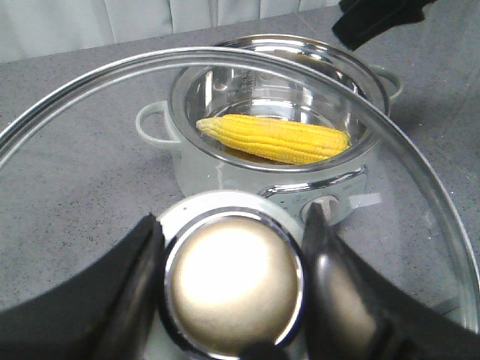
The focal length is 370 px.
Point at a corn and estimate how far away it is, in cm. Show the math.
Location: (294, 142)
Edge pixels: (268, 158), (275, 118)
Apparent span = √((275 − 268)² + (158 − 118)²) = 41 px
Actual span ≈ 4.8 cm
Distance from the camera = focal length × actual span / apparent span = 370 × 4.8 / 41 = 43.3 cm
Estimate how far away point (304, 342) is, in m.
0.107
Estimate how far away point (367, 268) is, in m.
0.089
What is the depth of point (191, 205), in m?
0.124
